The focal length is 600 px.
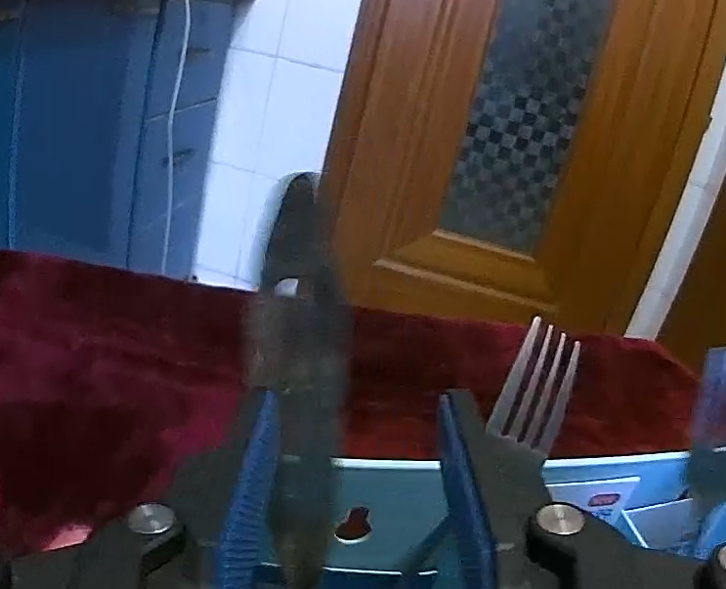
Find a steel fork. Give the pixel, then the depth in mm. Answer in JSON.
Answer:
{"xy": [538, 381], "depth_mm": 162}

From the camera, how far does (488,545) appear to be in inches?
3.02

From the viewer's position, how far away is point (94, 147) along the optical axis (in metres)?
0.904

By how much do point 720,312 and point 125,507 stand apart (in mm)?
1191

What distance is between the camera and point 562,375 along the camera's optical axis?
6.50 inches

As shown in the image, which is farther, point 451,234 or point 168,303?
point 451,234

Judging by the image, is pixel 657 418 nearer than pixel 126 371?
No

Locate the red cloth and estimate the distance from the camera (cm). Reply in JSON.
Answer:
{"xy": [64, 352], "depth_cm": 31.1}

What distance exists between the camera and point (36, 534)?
0.207 m

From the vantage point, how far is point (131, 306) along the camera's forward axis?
370mm

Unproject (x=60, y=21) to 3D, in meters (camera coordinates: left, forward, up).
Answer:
(0.414, 0.684, 0.362)

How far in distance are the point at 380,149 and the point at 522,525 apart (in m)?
1.355

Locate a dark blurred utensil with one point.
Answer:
(304, 361)

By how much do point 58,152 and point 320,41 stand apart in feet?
2.432

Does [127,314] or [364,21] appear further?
[364,21]

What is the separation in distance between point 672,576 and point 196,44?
1.274 m

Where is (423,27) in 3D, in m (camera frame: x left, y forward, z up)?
(-0.137, 1.253, 0.594)

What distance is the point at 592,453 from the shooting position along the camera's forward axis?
0.350m

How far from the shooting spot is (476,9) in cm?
121.8

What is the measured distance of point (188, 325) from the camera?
37.1 cm
